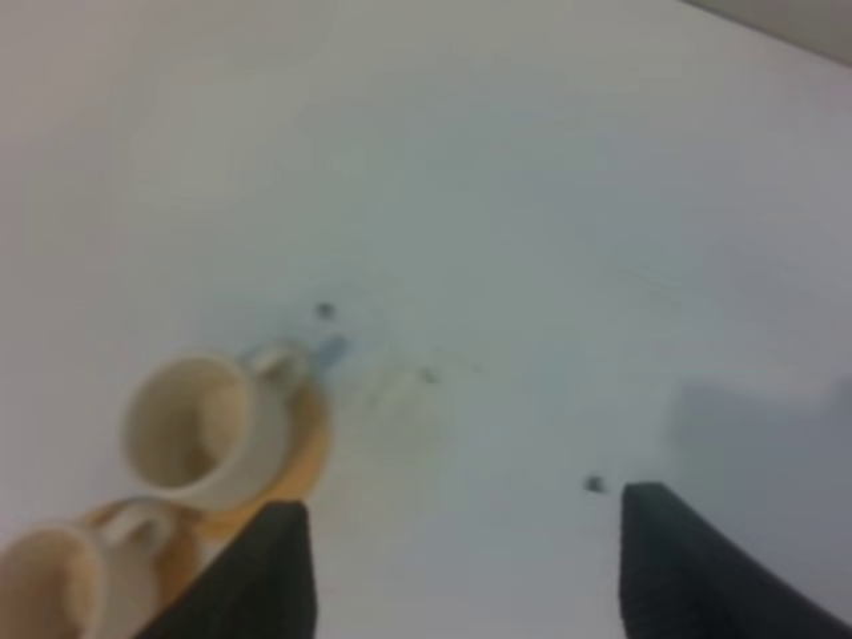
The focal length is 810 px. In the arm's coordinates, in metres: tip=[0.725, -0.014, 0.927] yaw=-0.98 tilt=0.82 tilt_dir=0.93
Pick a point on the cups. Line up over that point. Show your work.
Cups: at (47, 587)
Spot straight below the gripper: (588, 583)
Offset right in the image ~ -0.182 m
Offset up in the image ~ 0.002 m
Image right, in the arm's axes = (cos(yaw), sin(yaw)) = (cos(-0.98), sin(-0.98)) = (0.557, -0.830)
Image up, in the arm's axes = (-sin(yaw), cos(yaw)) = (0.830, 0.557)
Move = offset right * image right + offset up * image up = -0.182 * (0.557, -0.830) + 0.002 * (0.830, 0.557) = (-0.100, 0.152) m
New position = tip + move = (0.725, -0.014) + (-0.100, 0.152) = (0.625, 0.138) m
Distance to move = sqrt((-0.100)**2 + 0.152**2) = 0.182 m
Lined up already (within 0.02 m)? 0.182 >= 0.02, so no
